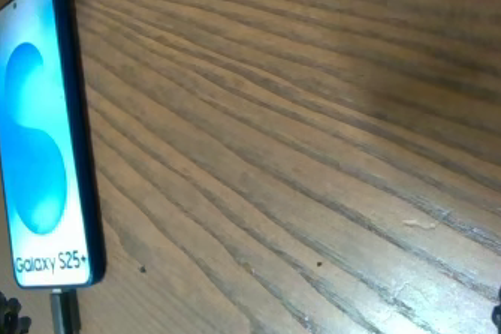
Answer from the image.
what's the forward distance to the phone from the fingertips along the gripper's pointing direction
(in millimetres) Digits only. 153
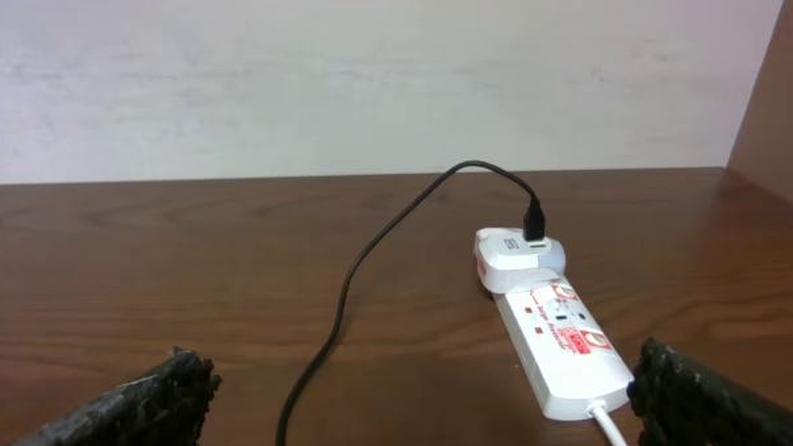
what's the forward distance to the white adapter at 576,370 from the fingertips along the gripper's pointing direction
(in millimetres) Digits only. 145
